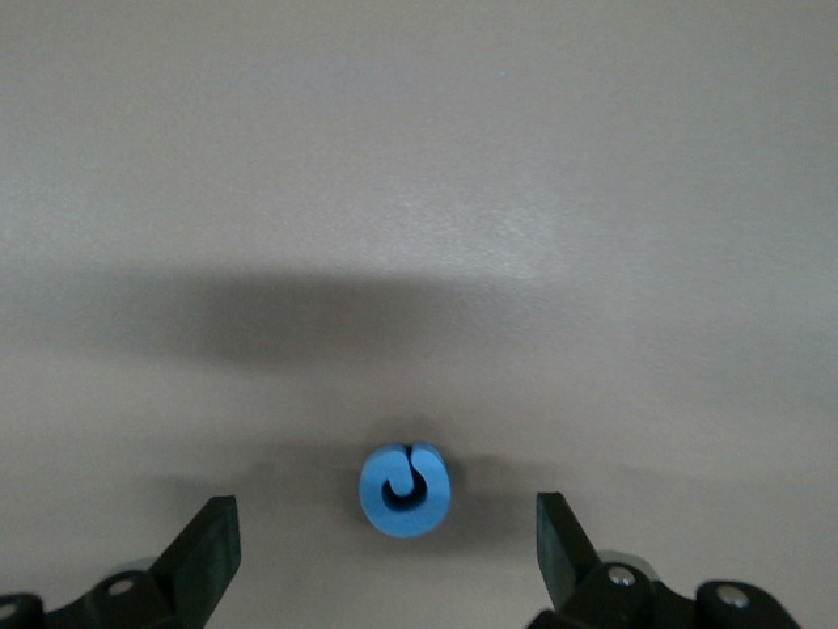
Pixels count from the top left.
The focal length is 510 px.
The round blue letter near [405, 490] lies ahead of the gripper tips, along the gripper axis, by 1.1 cm.
